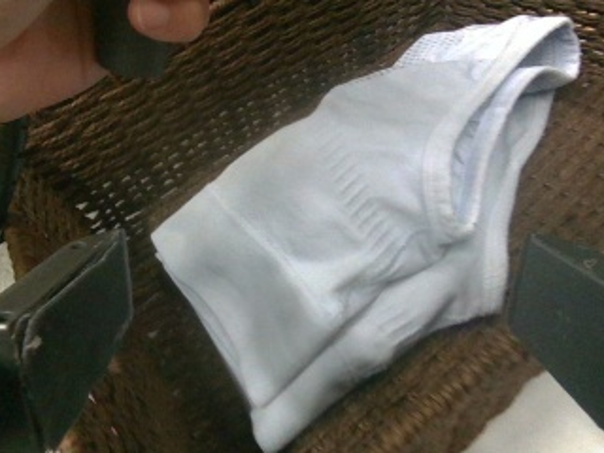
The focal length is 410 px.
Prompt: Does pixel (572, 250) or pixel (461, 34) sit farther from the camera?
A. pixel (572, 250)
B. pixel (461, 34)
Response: B

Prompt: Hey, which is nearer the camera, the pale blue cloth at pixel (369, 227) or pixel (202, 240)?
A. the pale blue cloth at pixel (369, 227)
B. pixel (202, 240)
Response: A

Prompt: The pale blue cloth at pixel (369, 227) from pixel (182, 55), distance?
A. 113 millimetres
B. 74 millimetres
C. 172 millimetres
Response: C

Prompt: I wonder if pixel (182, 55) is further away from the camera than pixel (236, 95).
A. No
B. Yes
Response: A

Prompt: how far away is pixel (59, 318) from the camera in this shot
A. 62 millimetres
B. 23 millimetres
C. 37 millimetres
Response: A

